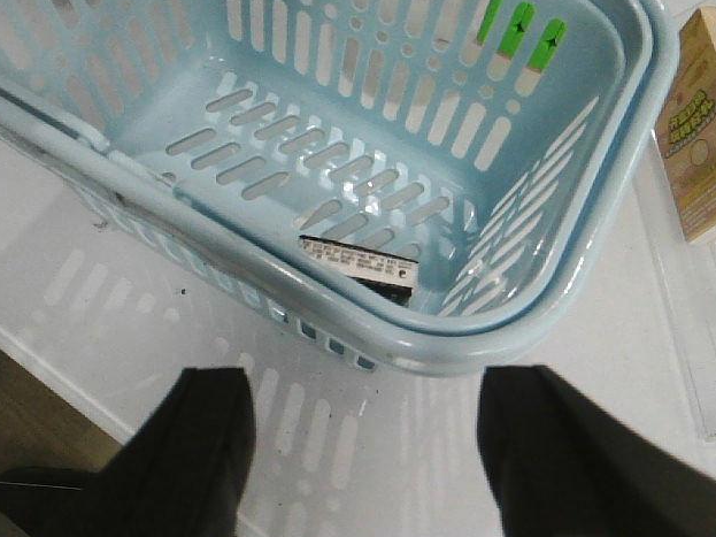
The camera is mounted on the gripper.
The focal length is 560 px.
- Report the depth value at the dark tissue pack located at (362, 266). Spell it out.
- Thirty-three centimetres
- Is point (206, 350) located more distant from the camera compared to point (39, 45)?
- Yes
- Say the depth of the carton located at (699, 139). Spell it out.
- Forty-two centimetres
- is point (555, 114) more distant from the lens than point (191, 184)
- No
- In this picture, how far from the camera is point (428, 231)? Spell it out.
- Forty-one centimetres
- How far from the camera would you say point (644, 86) is? Spell it out.
- Twenty-five centimetres
- From the camera, how far is point (76, 297)? Spell it out.
- Thirty-seven centimetres
